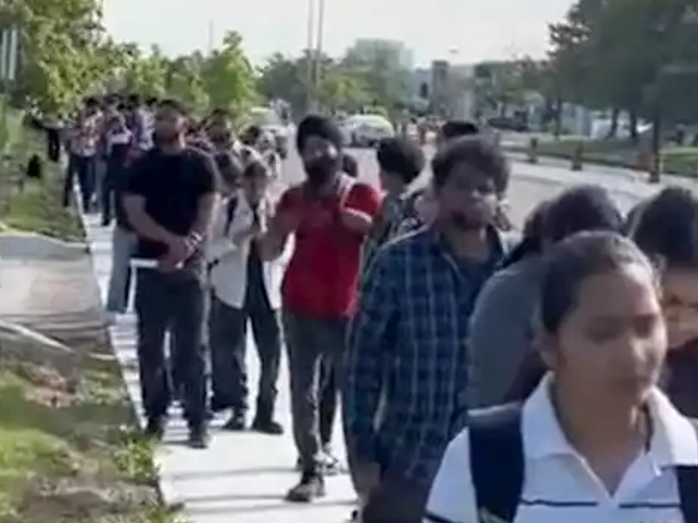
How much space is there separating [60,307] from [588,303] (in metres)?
10.1

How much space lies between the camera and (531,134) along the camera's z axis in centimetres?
340

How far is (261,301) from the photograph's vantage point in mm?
8437

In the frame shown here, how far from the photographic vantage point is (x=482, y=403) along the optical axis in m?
3.60

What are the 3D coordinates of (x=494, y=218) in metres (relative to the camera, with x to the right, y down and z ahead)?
(0.29, -0.09, 4.22)

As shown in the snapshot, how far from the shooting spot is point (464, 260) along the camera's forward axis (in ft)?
13.9

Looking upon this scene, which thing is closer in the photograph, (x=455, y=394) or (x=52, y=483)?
(x=455, y=394)

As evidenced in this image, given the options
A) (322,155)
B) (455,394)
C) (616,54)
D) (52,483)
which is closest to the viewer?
(616,54)

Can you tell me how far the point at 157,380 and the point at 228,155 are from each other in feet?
3.07

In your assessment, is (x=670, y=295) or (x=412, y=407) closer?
(x=670, y=295)

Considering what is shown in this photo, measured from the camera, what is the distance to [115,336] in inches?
442

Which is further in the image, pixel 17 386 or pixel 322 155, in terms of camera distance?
pixel 17 386

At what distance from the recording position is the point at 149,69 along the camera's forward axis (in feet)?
18.8

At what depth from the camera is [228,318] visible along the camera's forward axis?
838cm

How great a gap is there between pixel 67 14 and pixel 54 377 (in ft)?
12.2

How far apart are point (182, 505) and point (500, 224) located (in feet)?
10.2

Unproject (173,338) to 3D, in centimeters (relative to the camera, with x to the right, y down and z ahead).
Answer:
(-68, 30, 807)

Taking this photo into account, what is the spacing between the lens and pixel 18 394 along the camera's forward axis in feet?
30.9

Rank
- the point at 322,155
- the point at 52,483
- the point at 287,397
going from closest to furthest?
1. the point at 322,155
2. the point at 52,483
3. the point at 287,397

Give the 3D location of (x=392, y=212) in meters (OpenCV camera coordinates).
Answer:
(0.12, -0.13, 5.55)

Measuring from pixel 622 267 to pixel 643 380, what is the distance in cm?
13

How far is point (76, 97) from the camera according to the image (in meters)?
7.64

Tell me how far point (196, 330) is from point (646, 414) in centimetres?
578
